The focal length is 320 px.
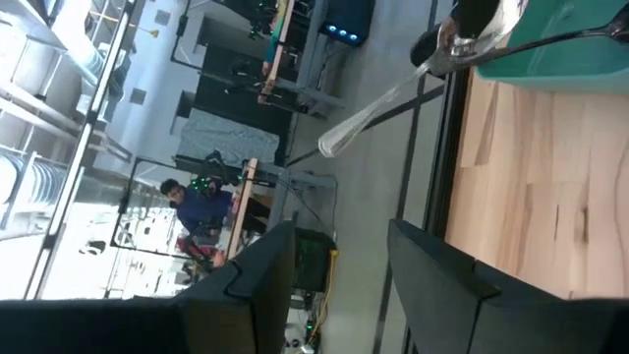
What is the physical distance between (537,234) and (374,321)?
6.362 feet

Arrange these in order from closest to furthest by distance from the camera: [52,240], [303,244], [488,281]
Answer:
[488,281] → [303,244] → [52,240]

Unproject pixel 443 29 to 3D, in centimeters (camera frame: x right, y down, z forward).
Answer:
(9.2, -10.9, 22.8)

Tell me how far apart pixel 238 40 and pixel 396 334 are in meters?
3.464

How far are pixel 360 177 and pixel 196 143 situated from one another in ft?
6.508

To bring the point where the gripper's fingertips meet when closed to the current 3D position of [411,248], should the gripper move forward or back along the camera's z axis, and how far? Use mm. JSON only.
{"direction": "back", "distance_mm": 24}

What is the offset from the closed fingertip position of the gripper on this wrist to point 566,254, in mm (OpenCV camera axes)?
(184, 38, 134)

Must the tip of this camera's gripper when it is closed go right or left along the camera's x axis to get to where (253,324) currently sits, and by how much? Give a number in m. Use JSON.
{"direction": "left", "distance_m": 0.022}

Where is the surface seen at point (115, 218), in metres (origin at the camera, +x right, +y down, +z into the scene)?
(-2.150, 0.414, 3.379)

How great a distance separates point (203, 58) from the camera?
367.6cm

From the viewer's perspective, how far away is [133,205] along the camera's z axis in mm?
3349

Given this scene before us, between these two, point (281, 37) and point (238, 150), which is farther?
point (238, 150)

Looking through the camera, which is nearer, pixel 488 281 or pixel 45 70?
pixel 488 281

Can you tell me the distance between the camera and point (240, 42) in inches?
147.13

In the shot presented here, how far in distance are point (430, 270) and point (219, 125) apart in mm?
3837

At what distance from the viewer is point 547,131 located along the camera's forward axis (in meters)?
0.284

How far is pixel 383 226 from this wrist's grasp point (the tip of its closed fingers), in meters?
2.159

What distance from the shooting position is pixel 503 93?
0.343 meters

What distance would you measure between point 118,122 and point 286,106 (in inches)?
73.76

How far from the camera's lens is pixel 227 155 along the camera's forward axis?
3.677m

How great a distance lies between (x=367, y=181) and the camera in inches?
102.18

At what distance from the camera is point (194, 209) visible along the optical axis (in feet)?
10.483

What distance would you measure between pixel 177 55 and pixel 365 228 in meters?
2.902

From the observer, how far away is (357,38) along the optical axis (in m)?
3.410

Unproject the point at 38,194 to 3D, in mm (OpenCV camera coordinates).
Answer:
(-2857, 145, 3239)

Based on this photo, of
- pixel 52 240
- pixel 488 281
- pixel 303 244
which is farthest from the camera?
pixel 52 240
